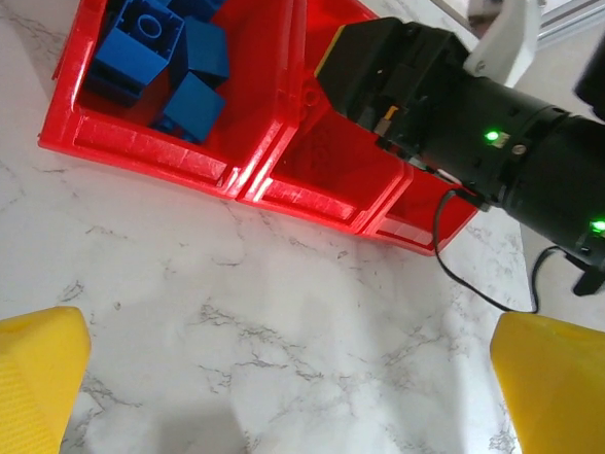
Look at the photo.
end effector lateral offset to the blue brick seen at (201, 55) (cm; positive means left): 6.2
the blue lego seen at (191, 111) along-axis offset from the fingertips (cm): 18.8
forward gap from the gripper tips along the approach axis to the blue brick seen at (201, 55) (cm): 21.8
the blue lego seen at (191, 111) sideways distance from gripper (cm; positive means left): 6.5
the blue brick seen at (201, 55) up/down from approach axis (gripper frame) (cm; use signs: + is down): -2.7
